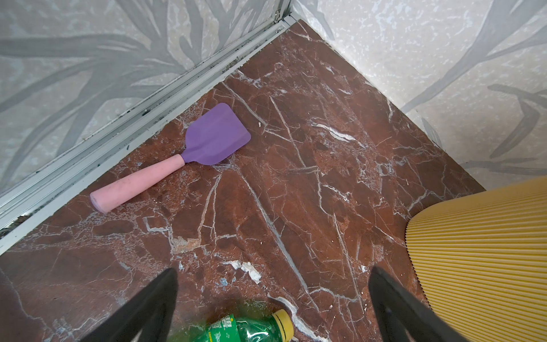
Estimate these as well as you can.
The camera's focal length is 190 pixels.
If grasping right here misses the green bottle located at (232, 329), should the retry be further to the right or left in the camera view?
left

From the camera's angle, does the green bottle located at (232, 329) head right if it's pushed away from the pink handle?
yes

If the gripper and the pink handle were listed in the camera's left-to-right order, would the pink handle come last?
no

